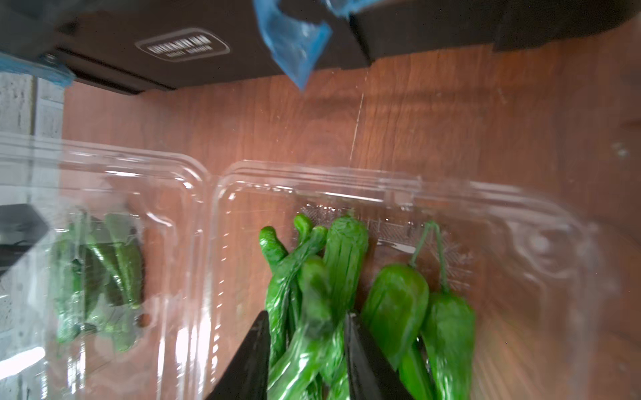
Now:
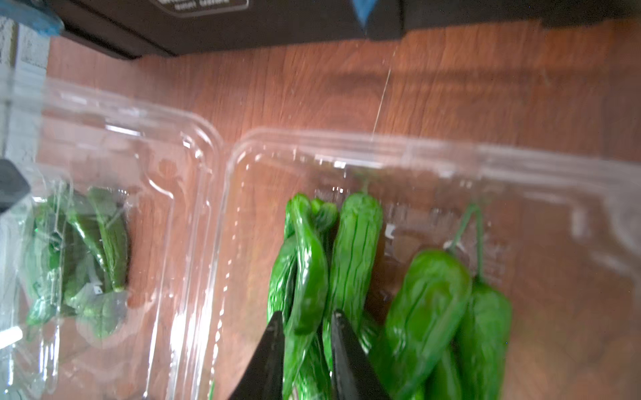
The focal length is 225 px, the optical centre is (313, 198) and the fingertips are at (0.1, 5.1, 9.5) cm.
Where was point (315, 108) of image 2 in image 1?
[299, 132]
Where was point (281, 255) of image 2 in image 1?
[276, 277]
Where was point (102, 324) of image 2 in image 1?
[122, 339]
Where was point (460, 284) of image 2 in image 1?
[414, 294]
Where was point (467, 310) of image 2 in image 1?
[428, 318]
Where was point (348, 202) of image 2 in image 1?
[333, 227]
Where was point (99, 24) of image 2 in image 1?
[105, 71]
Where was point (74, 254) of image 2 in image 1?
[95, 276]
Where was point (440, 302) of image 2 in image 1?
[394, 311]
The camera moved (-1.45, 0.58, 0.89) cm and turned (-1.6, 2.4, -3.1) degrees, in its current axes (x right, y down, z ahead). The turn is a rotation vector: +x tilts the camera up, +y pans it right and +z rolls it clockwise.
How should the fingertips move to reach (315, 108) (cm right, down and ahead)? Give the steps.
In image 1: (299, 132)
Lens distortion: small
Corrected for the turn = (299, 132) rotated by (1.6, -2.4, 3.1) degrees = (293, 124)
Shift in x = 293 − 315 = -22 px
Pixels from centre = 293 − 313 = -20 px
Depth = (focal length × move right − pixels from centre × move ahead) / shift = (225 × (-1.45) − (-20) × 0.89) / (-22) = (-326.25 − (-17.8)) / (-22) = -308.45 / (-22) = 14.0 cm
Right of the camera ≈ 0.2 cm
Down from the camera ≈ -5.2 cm
From the fingertips = (right, down, depth) − fingertips = (0.2, -5.2, 14.0) − (0.1, 5.1, 9.5) = (0.1, -10.3, 4.5) cm
Would the fingertips close on that exact spot? no
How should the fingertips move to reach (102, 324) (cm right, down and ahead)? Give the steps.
In image 1: (122, 339)
Lens distortion: small
Corrected for the turn = (122, 339) rotated by (1.6, -2.4, 3.1) degrees = (101, 325)
Shift in x = 101 − 102 = -1 px, too small to triangulate
Depth by eye ≈ 22.9 cm
Right of the camera ≈ -21.4 cm
Down from the camera ≈ 12.0 cm
From the fingertips = (right, down, depth) − fingertips = (-21.4, 12.0, 22.9) − (0.1, 5.1, 9.5) = (-21.5, 6.9, 13.4) cm
Would the fingertips close on that exact spot? no
